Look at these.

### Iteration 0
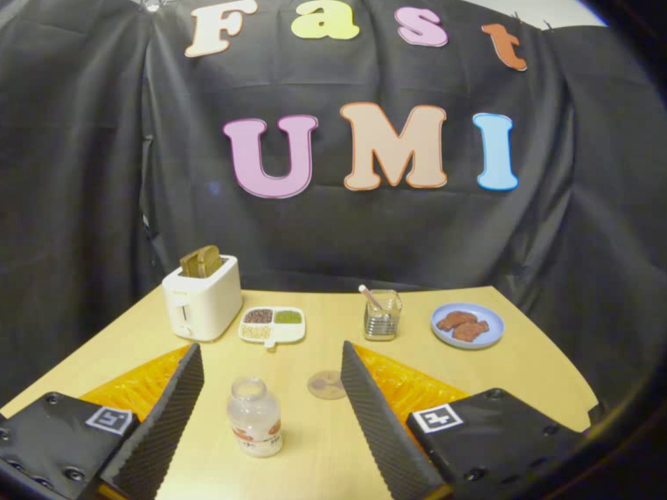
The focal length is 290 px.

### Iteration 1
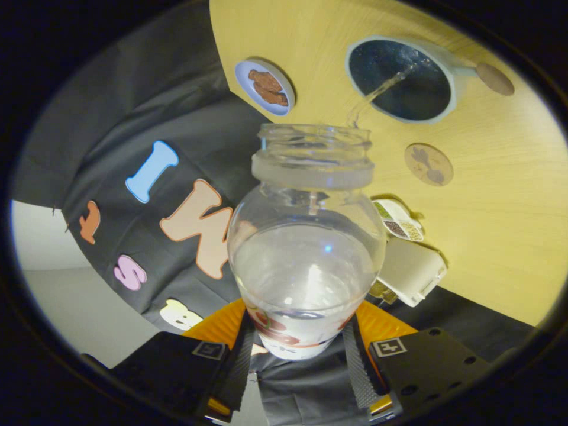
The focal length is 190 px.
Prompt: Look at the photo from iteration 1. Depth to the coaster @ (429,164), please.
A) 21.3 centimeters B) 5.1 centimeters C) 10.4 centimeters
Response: A

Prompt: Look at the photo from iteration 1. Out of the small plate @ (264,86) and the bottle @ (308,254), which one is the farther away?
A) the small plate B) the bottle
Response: A

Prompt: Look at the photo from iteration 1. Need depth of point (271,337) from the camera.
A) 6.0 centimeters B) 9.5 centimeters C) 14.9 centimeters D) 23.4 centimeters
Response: B

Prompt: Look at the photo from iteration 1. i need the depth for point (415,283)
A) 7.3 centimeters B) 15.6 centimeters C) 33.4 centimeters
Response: C

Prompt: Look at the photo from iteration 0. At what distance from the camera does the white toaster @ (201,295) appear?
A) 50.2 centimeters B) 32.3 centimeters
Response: A

